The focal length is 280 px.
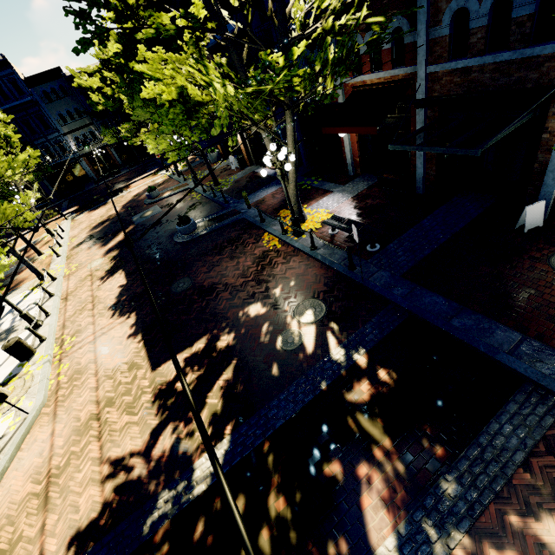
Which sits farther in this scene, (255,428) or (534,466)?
(255,428)

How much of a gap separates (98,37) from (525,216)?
41.2 ft

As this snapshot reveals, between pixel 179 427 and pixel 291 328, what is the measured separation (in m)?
3.78

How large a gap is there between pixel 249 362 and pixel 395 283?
473 cm

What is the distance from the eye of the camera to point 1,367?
10.8m

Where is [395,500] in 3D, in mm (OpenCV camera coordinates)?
(1966, 3709, 4609)

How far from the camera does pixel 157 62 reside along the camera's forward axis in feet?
29.6

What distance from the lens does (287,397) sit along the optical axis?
653 cm

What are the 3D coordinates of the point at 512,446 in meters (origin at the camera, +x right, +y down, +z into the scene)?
(3.97, 2.85, 4.68)

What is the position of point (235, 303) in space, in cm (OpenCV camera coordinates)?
(-148, 90, 973)

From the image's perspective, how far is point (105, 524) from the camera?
5668 millimetres

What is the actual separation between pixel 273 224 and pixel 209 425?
893 cm

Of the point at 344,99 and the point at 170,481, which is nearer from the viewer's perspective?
the point at 170,481

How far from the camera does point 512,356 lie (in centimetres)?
561

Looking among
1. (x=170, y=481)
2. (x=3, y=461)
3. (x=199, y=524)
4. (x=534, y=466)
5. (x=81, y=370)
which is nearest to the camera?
(x=534, y=466)

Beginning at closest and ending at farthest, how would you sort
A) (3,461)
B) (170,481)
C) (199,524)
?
(199,524), (170,481), (3,461)

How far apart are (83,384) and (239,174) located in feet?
53.8

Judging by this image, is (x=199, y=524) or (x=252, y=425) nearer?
(x=199, y=524)

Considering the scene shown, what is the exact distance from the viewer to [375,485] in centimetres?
484

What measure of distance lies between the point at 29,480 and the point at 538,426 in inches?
440

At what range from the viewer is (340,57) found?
6.57 metres

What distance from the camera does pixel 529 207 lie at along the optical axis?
7660 millimetres

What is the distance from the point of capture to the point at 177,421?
6.93 meters
